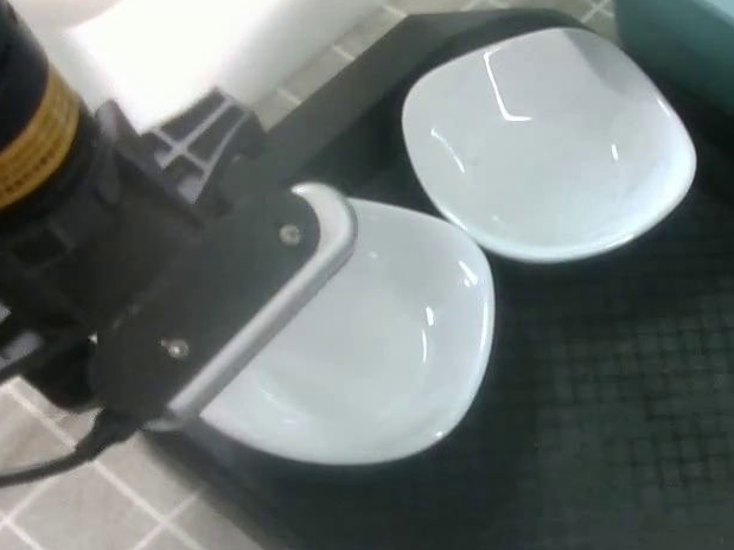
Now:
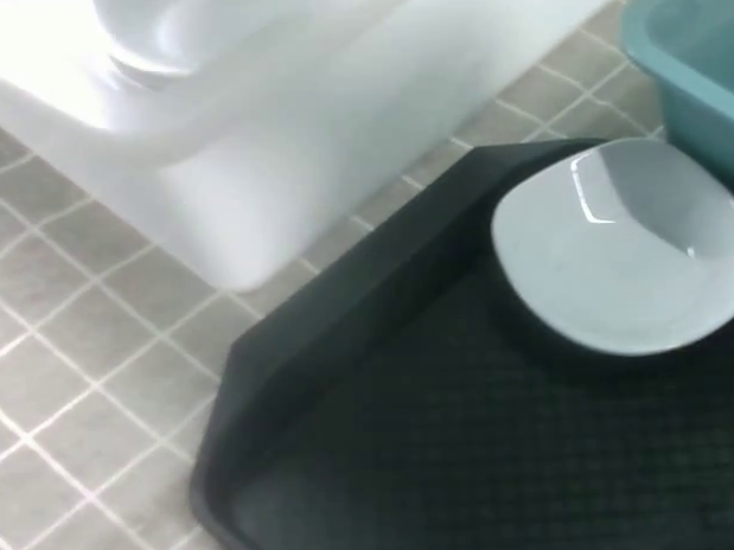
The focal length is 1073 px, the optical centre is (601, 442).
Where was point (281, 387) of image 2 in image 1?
hidden
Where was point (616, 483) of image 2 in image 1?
[556, 371]
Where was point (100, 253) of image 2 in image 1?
hidden
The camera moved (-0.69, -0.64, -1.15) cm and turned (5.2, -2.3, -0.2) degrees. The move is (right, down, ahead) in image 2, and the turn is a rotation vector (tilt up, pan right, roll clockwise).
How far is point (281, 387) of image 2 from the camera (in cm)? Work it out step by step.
Match in image 1: hidden, so can't triangulate
Estimated depth: about 48.5 cm
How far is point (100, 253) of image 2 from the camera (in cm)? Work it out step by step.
Match in image 1: hidden, so can't triangulate
Estimated depth: about 54.8 cm
